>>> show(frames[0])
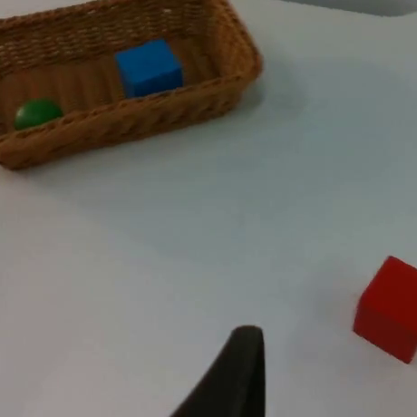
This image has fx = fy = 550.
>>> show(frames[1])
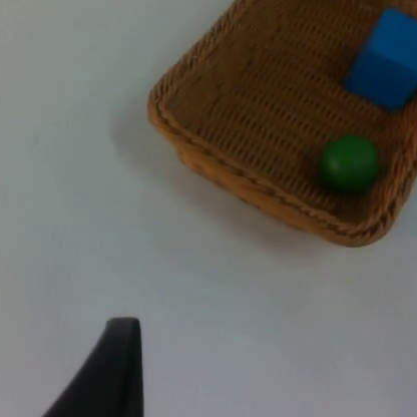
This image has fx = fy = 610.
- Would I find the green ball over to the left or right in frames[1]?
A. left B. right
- B. right
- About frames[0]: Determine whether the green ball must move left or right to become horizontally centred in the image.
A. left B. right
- B. right
